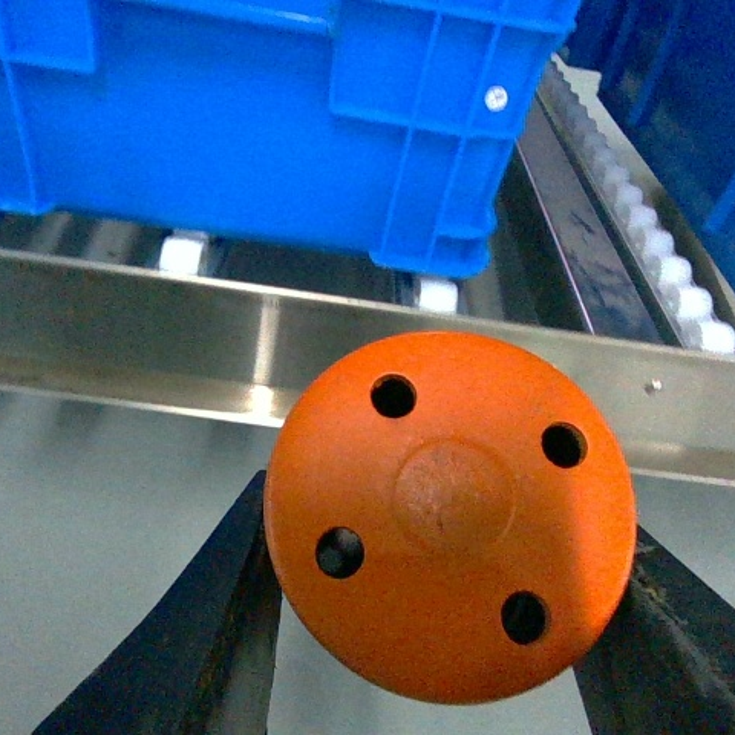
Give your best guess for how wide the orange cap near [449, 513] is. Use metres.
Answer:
The orange cap near [449, 513] is roughly 0.044 m across.
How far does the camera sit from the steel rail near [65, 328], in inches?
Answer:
The estimated depth of the steel rail near [65, 328] from the camera is 11.5 in.
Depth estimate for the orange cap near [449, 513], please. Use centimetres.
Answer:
Seen from the camera, the orange cap near [449, 513] lies at a depth of 7.0 cm.
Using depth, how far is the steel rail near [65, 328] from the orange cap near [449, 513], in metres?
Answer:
The distance from the steel rail near [65, 328] to the orange cap near [449, 513] is 0.266 m.
